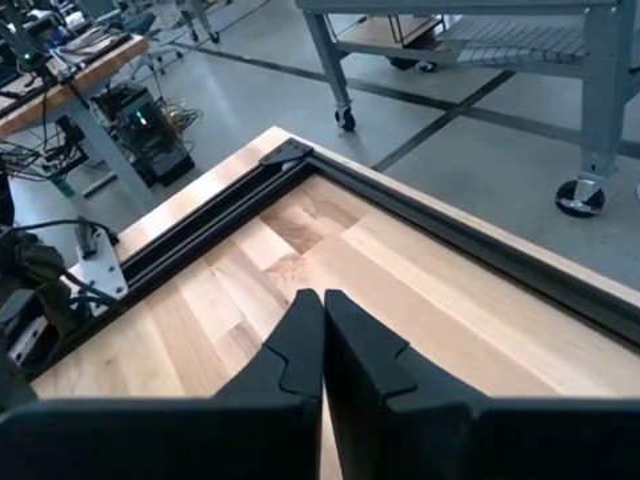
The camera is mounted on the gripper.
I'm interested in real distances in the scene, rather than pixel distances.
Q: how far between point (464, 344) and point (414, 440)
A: 12.2 in
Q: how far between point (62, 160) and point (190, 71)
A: 67.8 in
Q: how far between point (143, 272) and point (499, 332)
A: 15.8 in
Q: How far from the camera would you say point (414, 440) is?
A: 2.0 in
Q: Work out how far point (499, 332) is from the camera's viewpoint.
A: 13.3 in
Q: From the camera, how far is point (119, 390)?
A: 16.7 in
